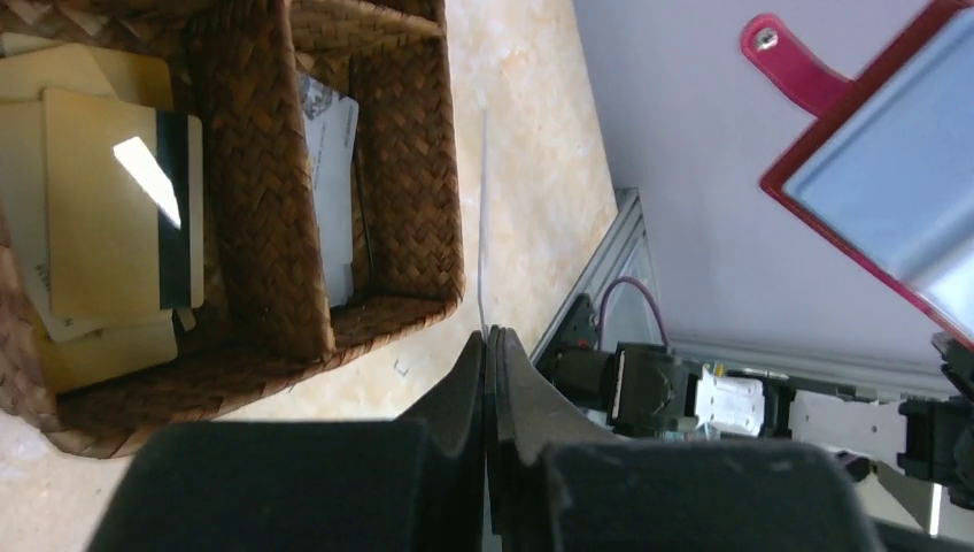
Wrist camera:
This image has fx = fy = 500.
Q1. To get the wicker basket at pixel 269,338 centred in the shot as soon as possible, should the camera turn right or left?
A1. left

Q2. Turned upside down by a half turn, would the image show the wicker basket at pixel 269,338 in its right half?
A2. yes

